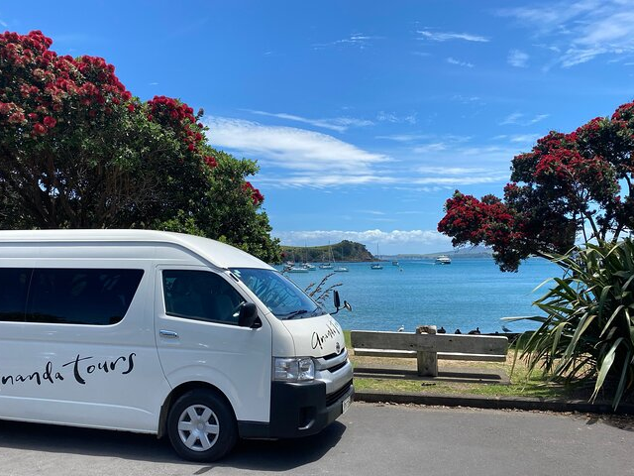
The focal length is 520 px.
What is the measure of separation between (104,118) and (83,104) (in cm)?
44

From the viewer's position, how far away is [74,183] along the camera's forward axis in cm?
1163

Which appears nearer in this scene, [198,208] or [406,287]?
[198,208]

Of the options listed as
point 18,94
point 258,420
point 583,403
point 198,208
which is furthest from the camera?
point 198,208

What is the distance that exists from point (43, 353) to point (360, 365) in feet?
16.9

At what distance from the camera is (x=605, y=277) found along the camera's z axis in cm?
750

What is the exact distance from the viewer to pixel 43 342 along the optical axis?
18.4ft

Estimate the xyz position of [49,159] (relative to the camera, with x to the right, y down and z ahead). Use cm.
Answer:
(-546, -160, 1067)

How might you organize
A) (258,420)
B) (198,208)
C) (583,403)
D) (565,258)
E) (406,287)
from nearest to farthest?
(258,420)
(583,403)
(565,258)
(198,208)
(406,287)

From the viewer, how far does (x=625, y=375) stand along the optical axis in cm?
666

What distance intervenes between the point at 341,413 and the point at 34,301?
11.7 feet

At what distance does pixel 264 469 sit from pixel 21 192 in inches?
384

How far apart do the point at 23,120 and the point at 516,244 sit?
42.3 feet

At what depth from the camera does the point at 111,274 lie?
220 inches

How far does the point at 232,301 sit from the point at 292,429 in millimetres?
1356

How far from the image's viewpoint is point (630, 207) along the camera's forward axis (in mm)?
13954

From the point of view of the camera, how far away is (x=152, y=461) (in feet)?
16.6

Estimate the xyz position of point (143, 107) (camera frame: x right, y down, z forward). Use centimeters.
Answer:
(-382, -286, 1150)

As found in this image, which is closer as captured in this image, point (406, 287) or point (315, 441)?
point (315, 441)

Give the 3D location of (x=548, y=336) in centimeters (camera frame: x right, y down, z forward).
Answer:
(327, 139, 739)

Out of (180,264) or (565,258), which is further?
(565,258)

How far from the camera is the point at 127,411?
5253 mm

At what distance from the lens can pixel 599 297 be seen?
726 cm
